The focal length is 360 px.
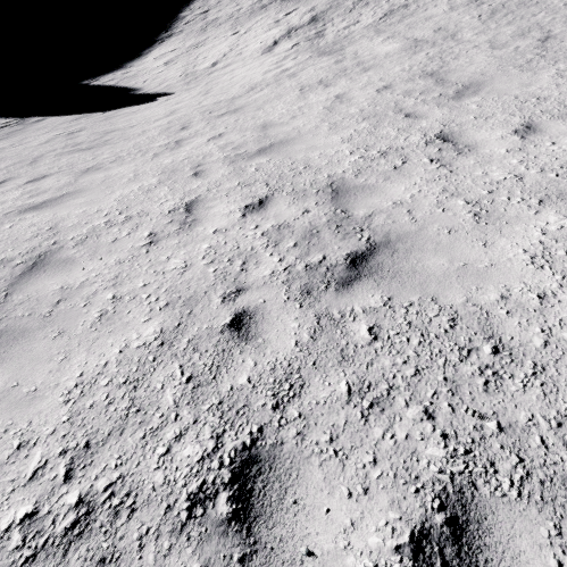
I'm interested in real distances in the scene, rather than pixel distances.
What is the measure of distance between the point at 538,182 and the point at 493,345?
2.73 m

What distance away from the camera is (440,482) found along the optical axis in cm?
206

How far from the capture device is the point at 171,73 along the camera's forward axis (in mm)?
18377

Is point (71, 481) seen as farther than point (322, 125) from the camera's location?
No

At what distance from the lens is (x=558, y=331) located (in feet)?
9.28

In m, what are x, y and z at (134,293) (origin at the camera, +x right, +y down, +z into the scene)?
(-1.59, 0.11, 3.76)

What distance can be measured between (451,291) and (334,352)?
1.24 metres

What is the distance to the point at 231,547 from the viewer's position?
74.0 inches

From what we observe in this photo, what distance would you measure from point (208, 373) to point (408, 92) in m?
7.91

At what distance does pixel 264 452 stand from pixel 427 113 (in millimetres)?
6885

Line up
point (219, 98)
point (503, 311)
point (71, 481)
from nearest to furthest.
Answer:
point (71, 481) < point (503, 311) < point (219, 98)

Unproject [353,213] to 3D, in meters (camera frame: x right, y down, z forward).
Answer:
(0.86, -0.87, 4.58)

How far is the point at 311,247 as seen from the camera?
406cm

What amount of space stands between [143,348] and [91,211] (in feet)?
12.1

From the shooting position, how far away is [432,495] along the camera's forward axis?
2.01 m

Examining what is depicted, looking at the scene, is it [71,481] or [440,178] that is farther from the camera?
[440,178]

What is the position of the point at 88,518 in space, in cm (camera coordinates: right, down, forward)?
(-114, 136, 203)

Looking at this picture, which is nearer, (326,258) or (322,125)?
(326,258)

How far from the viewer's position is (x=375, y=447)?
2.24 m

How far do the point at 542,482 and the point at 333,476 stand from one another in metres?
1.09

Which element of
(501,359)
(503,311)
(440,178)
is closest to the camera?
(501,359)

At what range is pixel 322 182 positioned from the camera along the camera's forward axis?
5.42m

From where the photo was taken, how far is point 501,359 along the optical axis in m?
2.67
